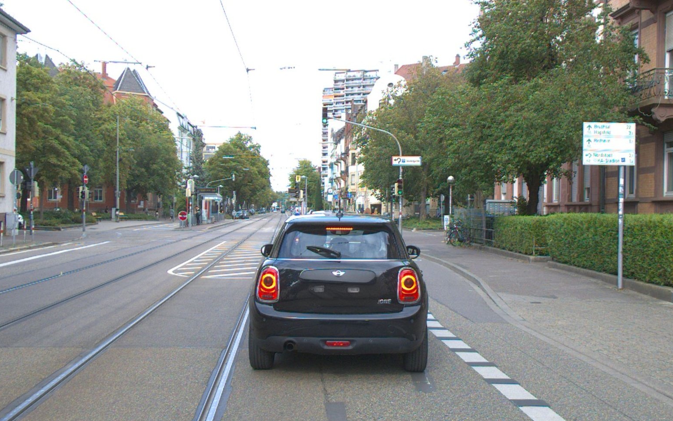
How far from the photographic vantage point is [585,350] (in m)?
8.01

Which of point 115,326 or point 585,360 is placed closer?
point 585,360

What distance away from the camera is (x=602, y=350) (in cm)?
796

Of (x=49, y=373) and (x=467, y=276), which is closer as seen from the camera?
(x=49, y=373)

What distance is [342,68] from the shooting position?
36.5 m

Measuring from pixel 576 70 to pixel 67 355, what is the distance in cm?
2074

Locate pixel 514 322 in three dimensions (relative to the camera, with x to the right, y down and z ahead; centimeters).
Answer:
(254, 152, 997)

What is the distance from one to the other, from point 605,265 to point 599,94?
9.57 metres

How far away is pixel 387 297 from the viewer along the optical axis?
6184 millimetres

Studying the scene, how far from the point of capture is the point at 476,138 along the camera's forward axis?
22.0m

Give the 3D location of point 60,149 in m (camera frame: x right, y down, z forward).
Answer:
(-21.53, -4.51, 54.70)

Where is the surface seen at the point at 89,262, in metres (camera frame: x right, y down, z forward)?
(-6.97, 1.41, 19.76)

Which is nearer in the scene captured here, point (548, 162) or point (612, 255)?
point (612, 255)

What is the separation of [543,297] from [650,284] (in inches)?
73.6

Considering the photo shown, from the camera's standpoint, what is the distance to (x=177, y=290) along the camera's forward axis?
13.5 meters

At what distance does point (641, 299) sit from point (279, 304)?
26.4 ft

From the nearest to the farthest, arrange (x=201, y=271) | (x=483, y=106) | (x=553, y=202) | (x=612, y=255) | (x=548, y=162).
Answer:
(x=612, y=255), (x=201, y=271), (x=483, y=106), (x=548, y=162), (x=553, y=202)

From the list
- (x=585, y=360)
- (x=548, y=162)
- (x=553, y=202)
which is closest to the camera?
(x=585, y=360)

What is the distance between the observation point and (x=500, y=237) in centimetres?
2324

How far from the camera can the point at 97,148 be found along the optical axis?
66211 mm

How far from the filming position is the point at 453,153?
23.0m

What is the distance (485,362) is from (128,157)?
239 ft

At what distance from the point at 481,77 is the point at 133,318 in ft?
58.5
